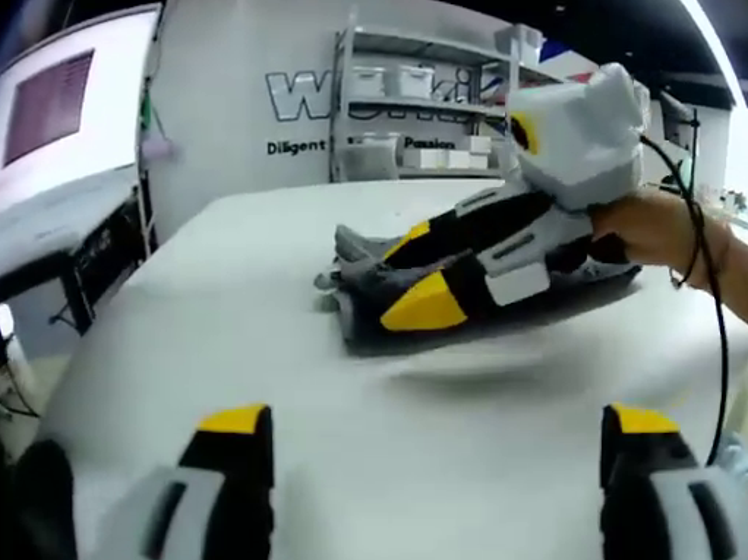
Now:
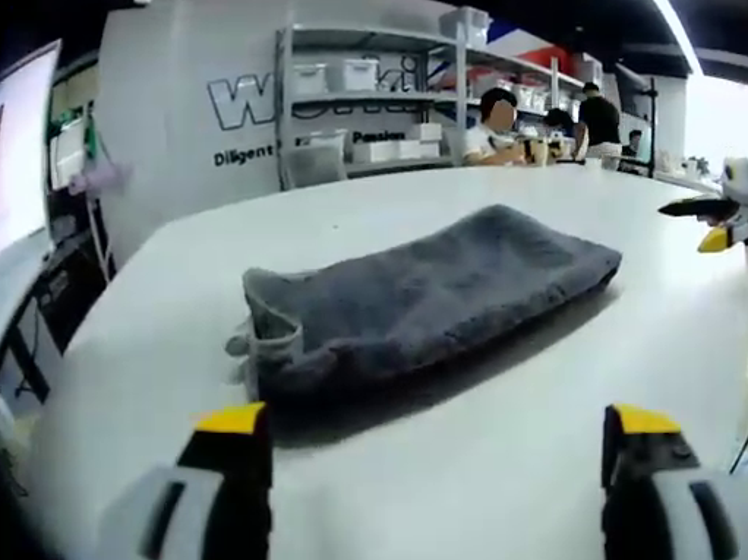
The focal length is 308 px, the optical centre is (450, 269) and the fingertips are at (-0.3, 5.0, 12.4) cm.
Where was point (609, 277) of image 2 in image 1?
[633, 273]
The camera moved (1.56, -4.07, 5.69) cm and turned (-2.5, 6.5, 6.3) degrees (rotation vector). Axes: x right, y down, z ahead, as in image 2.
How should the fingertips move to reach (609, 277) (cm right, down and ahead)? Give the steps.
Match in image 1: (633, 273)
Lens distortion: too large to triangulate
Depth by eye ≈ 30.4 cm
Right of the camera ≈ 17.4 cm
Down from the camera ≈ 0.8 cm
Offset = (right, down, depth) − fingertips = (17.4, 0.8, 30.4) − (-0.3, 5.0, 12.4) = (17.7, -4.2, 18.0) cm
Between the fingers? no
